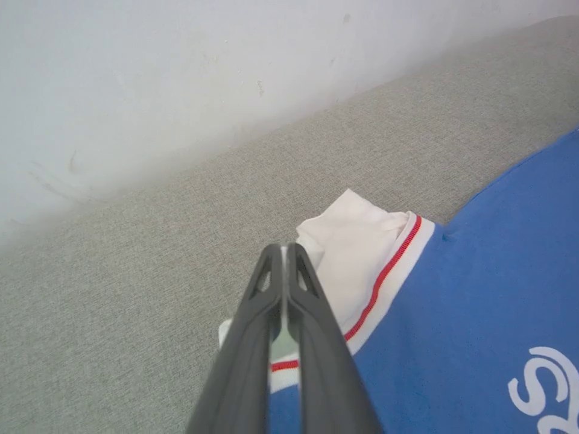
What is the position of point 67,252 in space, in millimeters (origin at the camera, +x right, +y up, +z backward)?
(-187, -30, -251)

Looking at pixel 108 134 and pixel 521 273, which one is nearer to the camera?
pixel 521 273

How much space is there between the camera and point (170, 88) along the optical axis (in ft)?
1.017

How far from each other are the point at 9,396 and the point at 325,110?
34.8 centimetres

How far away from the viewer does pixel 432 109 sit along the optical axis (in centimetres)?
29.9

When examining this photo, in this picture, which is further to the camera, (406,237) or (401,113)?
(401,113)

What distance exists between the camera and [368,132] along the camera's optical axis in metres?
0.290

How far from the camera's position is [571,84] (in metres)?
0.302

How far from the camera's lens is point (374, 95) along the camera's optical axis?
0.328 m

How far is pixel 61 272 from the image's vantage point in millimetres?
240

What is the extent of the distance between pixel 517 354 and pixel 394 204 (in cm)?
12.0

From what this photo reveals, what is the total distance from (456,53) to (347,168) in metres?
0.375

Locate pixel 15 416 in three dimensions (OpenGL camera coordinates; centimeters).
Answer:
(-16.9, -12.4, -17.9)

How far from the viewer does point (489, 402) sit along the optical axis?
154 millimetres

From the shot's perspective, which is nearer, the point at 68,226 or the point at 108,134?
the point at 68,226

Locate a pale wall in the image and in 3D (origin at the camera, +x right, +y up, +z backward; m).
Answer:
(121, 90), at (-0.165, 0.125, -0.288)

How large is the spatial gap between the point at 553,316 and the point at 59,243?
371 mm

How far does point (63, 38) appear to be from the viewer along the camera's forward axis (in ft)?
0.769
